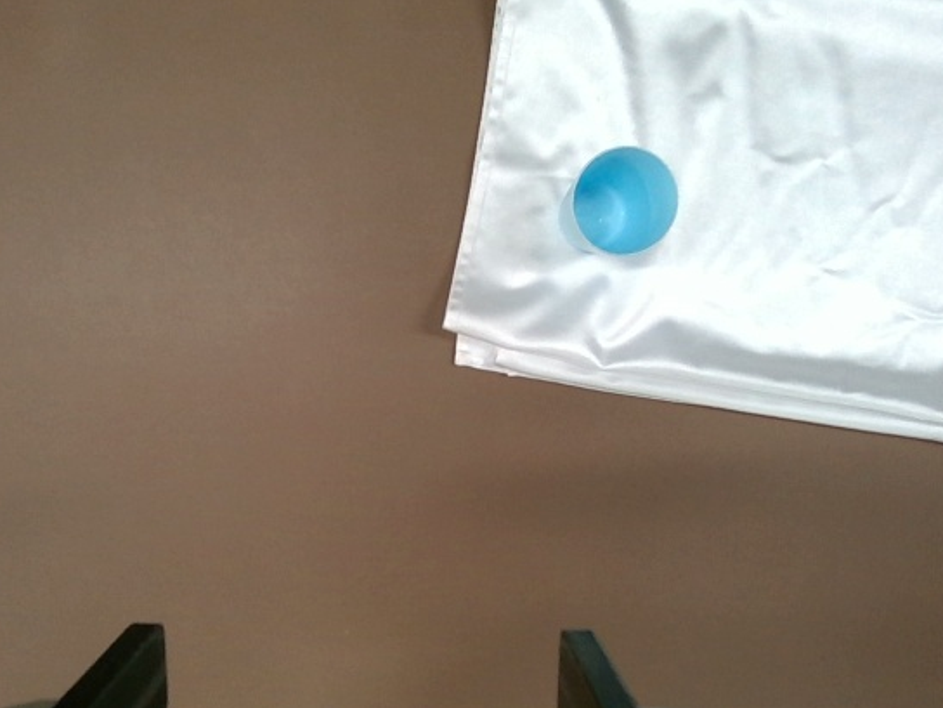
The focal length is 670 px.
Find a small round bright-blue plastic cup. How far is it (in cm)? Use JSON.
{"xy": [626, 191], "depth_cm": 53.6}
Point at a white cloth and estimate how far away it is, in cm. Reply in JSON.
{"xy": [794, 103], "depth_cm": 54.0}
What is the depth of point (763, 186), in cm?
54.9
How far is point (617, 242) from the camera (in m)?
0.54
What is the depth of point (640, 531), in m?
0.59
